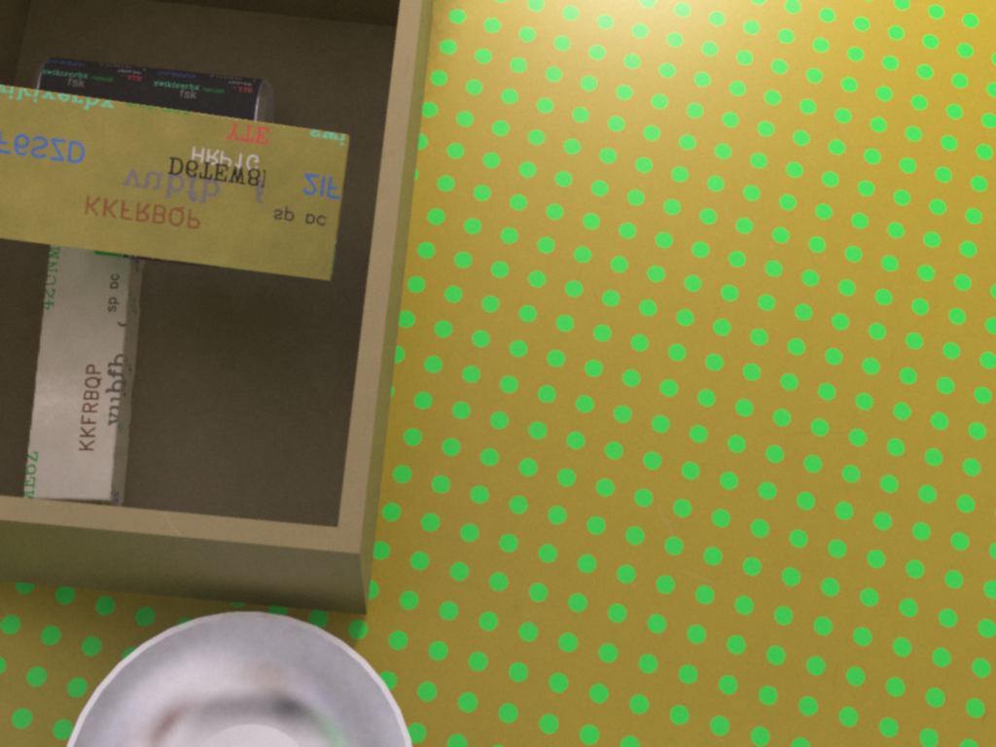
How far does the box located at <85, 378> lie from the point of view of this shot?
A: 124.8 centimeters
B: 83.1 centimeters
B
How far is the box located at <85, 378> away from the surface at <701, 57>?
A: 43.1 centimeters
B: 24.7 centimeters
A
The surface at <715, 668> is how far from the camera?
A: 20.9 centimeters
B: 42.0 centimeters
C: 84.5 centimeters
C
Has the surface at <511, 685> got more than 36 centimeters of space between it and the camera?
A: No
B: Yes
B
